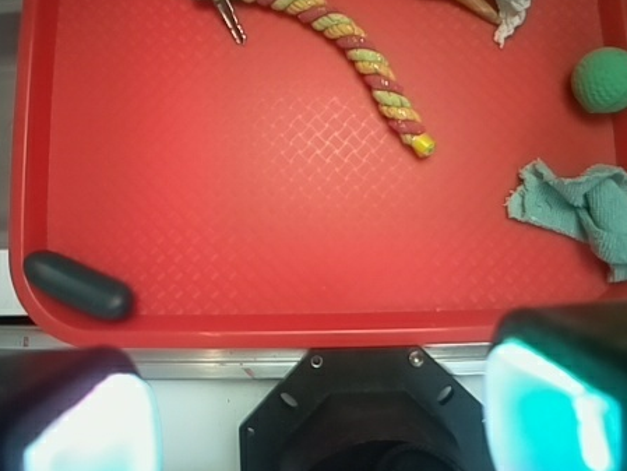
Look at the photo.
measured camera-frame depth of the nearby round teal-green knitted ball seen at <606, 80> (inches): 10.4
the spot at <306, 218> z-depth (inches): 11.7
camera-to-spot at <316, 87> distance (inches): 11.8
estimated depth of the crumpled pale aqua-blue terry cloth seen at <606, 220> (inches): 10.7
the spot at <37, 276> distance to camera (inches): 11.0
